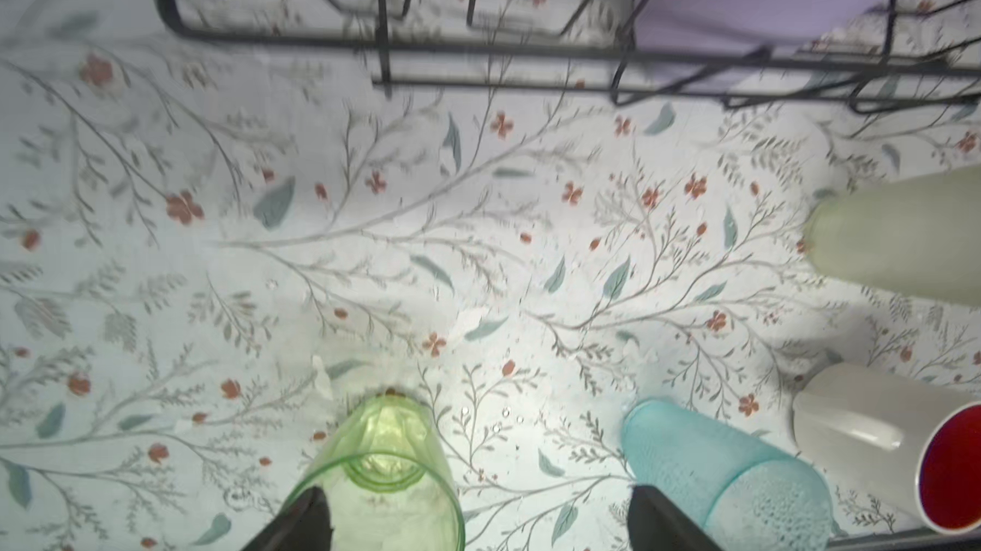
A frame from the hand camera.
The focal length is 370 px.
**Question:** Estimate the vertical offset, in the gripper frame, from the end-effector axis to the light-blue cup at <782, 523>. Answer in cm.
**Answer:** down 11.3cm

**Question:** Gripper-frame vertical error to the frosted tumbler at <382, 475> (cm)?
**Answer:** down 12.3cm

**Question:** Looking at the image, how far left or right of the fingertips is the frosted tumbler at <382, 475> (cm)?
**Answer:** left 6.7cm

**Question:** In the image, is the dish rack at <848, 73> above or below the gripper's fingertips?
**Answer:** above

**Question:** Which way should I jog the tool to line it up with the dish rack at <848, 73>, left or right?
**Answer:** right

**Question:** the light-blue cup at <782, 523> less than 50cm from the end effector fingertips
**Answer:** yes

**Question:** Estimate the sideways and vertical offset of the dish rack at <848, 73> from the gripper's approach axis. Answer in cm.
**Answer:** right 27.1cm, up 10.5cm

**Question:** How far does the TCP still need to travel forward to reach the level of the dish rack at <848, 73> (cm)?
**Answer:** 24.4cm

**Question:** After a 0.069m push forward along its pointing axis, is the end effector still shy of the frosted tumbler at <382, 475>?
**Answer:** yes

